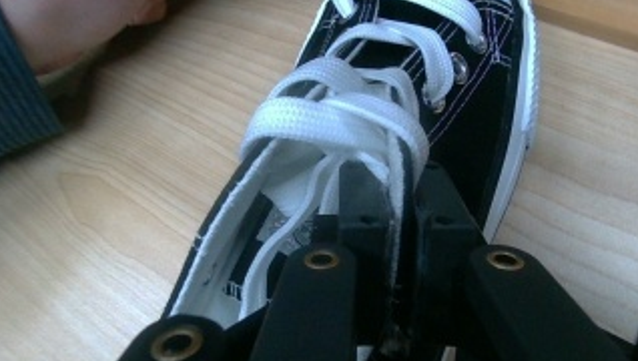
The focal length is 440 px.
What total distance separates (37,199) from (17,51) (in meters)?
0.081

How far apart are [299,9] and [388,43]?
113 mm

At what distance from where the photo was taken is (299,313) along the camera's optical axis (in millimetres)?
61

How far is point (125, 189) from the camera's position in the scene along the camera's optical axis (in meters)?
0.221

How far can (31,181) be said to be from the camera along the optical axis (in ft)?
0.778

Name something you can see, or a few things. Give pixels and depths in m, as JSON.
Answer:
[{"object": "sneaker", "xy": [402, 133], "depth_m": 0.097}]

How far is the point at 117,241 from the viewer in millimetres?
212

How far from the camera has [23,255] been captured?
0.726 ft

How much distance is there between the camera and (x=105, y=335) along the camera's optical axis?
0.641 ft

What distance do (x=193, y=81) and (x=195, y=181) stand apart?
5.9 cm

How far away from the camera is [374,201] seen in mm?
87

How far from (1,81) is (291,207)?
148 mm

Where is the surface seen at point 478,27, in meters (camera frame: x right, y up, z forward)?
(0.049, 0.047, 0.130)

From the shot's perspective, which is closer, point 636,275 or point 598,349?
point 598,349

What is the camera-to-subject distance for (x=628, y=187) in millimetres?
165

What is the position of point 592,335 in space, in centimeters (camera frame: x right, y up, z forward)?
(3.5, -2.0, 5.4)

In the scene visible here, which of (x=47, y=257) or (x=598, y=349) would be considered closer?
(x=598, y=349)

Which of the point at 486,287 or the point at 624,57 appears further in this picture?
the point at 624,57
